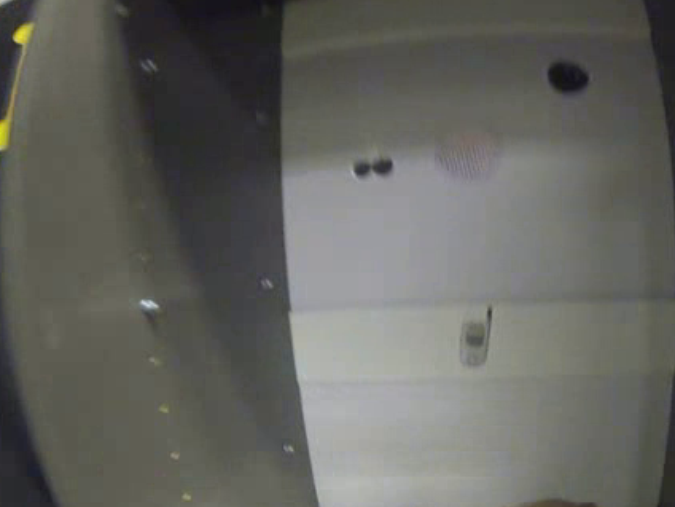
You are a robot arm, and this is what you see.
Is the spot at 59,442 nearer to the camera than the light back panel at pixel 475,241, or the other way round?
the spot at 59,442
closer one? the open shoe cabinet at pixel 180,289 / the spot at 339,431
the open shoe cabinet at pixel 180,289
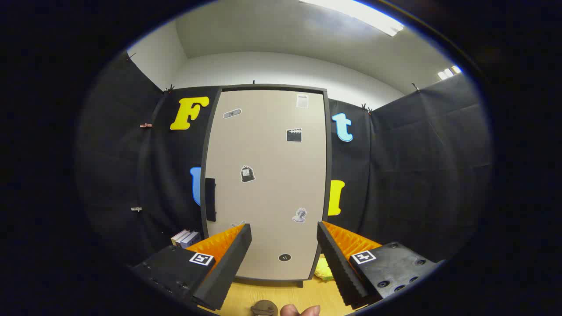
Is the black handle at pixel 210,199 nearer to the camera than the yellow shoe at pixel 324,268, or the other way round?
the black handle
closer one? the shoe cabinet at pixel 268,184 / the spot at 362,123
the shoe cabinet at pixel 268,184
